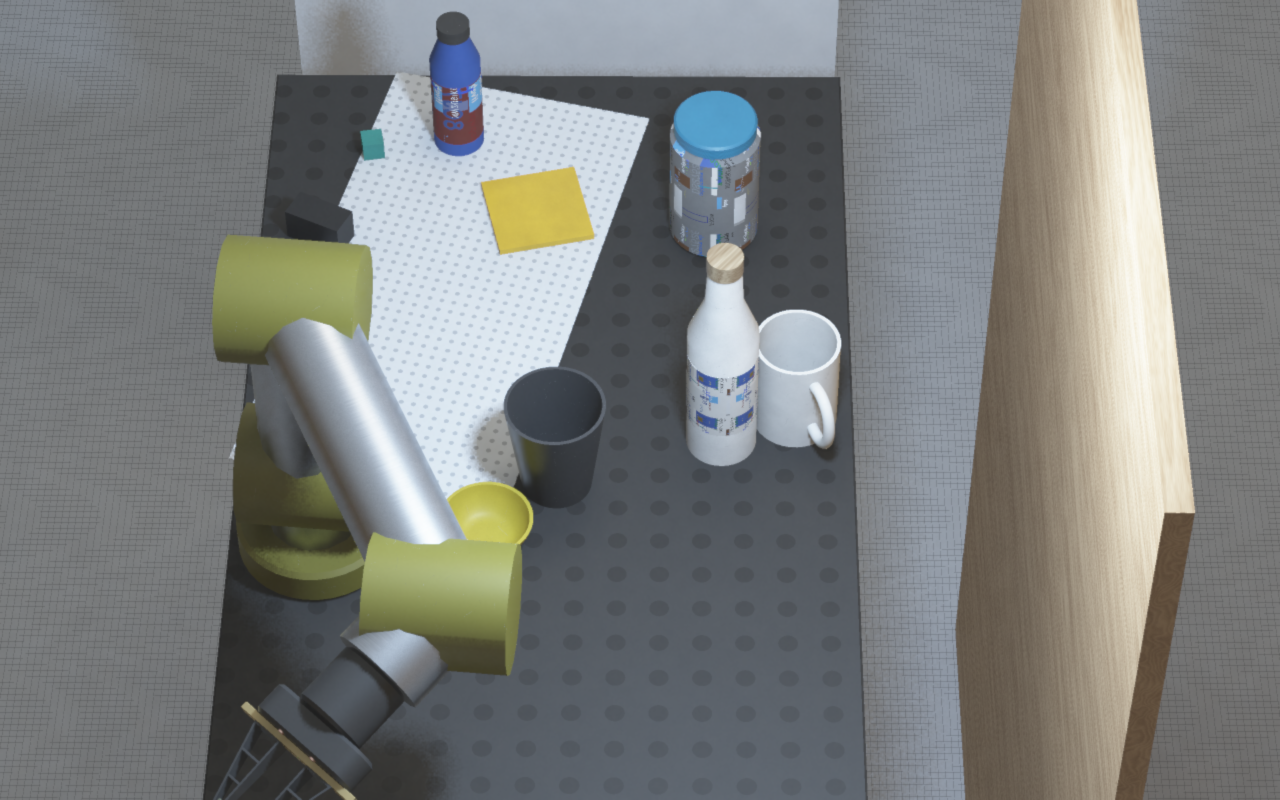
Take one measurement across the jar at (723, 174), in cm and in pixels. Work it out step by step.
Physical size ~ 7.7 cm
Edge pixels: (670, 174), (758, 174)
Size in pixels = 758 - 670 = 88 px
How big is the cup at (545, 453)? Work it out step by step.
Physical size ~ 11.7 cm
Edge pixels: (536, 503), (561, 367)
Size in pixels = sqrt((561 - 536)**2 + (503 - 367)**2) = 138 px
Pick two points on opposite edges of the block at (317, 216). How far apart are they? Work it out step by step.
Physical size ~ 6.1 cm
Edge pixels: (285, 214), (352, 220)
Size in pixels = sqrt((352 - 285)**2 + (220 - 214)**2) = 67 px
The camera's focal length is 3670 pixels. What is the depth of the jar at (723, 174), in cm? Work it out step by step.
Distance = focal length * physical size / size in pixels = 3670 * 7.7 / 88 = 321.1 cm
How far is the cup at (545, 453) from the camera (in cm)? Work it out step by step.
Distance = focal length * physical size / size in pixels = 3670 * 11.7 / 138 = 311.2 cm
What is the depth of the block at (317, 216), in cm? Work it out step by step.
Distance = focal length * physical size / size in pixels = 3670 * 6.1 / 67 = 334.1 cm
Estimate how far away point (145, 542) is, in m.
4.180
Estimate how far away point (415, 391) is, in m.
3.174
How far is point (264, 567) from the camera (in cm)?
301.0
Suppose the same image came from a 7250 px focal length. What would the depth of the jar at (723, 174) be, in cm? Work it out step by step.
Distance = focal length * physical size / size in pixels = 7250 * 7.7 / 88 = 634.4 cm
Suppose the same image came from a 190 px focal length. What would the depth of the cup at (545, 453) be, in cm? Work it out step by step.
Distance = focal length * physical size / size in pixels = 190 * 11.7 / 138 = 16.1 cm
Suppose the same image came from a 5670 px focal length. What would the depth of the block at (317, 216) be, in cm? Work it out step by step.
Distance = focal length * physical size / size in pixels = 5670 * 6.1 / 67 = 516.2 cm
